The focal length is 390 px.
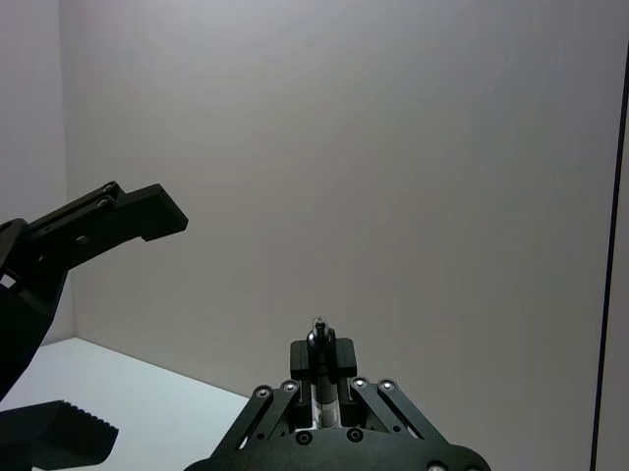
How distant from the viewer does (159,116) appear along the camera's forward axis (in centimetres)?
66.0

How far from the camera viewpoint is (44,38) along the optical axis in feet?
2.231

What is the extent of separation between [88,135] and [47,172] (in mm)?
106

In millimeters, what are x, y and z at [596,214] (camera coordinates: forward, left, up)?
(378, -281, 21)

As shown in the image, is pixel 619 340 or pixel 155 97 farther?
pixel 155 97

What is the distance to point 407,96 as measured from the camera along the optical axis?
18.13 inches

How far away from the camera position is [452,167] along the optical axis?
17.44 inches

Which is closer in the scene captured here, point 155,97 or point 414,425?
point 414,425

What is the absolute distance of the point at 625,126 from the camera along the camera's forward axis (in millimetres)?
361

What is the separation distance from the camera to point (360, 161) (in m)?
0.498

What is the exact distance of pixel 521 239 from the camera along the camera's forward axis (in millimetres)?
413

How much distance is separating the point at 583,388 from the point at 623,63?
32.1cm

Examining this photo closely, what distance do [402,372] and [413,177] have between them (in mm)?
248

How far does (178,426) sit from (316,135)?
0.450 m

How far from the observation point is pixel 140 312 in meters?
0.748

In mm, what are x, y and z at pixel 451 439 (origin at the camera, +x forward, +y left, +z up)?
(469, -171, -249)

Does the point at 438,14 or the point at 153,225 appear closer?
the point at 153,225

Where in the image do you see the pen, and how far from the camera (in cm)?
[319,378], 15.7 cm
